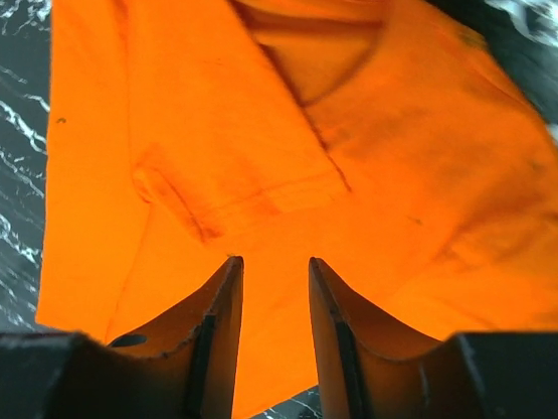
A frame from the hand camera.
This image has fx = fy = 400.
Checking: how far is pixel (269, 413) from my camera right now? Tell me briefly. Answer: From where the picture was taken, pixel (269, 413) is about 479 mm away.
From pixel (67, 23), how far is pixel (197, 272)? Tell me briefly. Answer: The distance from pixel (67, 23) to pixel (197, 272) is 218 mm.
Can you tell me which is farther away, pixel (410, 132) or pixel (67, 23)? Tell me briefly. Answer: Measured from the camera, the farther of pixel (410, 132) and pixel (67, 23) is pixel (67, 23).
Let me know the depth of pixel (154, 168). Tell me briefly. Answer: The distance from the camera to pixel (154, 168) is 294 mm.
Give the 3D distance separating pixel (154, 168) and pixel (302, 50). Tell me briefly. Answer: The direct distance between pixel (154, 168) and pixel (302, 50) works out to 147 mm.
